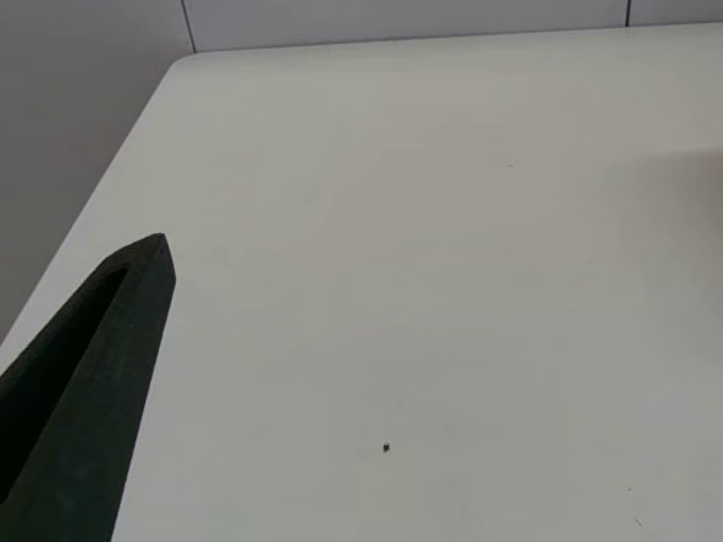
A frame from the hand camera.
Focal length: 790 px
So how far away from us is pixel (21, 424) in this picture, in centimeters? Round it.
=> I'd estimate 9 cm.
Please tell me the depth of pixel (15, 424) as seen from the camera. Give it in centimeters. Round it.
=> The depth is 9 cm.
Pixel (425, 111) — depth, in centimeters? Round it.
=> That's 60 cm.
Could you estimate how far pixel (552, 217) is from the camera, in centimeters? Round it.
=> I'd say 49 cm.
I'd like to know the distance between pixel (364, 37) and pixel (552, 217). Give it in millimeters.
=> ~309 mm
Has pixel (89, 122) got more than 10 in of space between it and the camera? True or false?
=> True.
